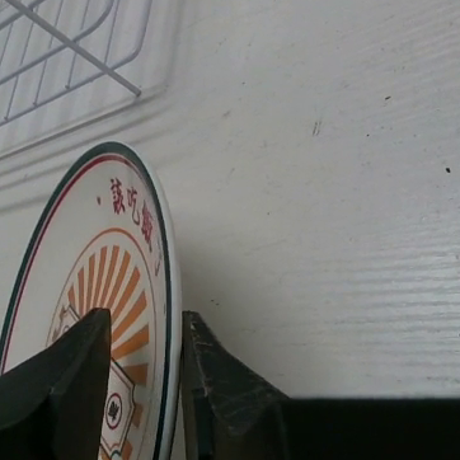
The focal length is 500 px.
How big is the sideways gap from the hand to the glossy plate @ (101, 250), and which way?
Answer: 19 mm left
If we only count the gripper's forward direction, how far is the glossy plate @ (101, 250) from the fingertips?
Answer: 49 mm
